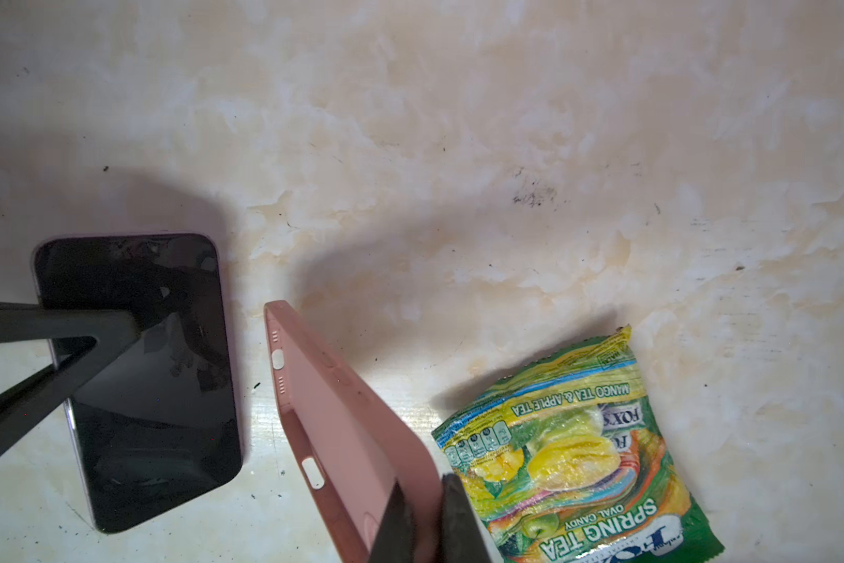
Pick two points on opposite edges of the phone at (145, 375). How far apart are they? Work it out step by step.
Real size: about 15.3 cm
Edge pixels: (121, 236), (169, 509)
Size in the image = sqrt((169 - 121)^2 + (509 - 236)^2) = 277 px
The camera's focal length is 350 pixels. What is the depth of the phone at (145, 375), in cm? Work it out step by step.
Distance from the camera = focal length * real size / size in the image = 350 * 15.3 / 277 = 19.3 cm
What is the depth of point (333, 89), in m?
0.202
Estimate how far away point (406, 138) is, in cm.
20.6
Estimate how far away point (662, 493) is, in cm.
20.5
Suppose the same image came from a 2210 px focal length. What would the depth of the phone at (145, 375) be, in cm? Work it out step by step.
Distance from the camera = focal length * real size / size in the image = 2210 * 15.3 / 277 = 122.1 cm
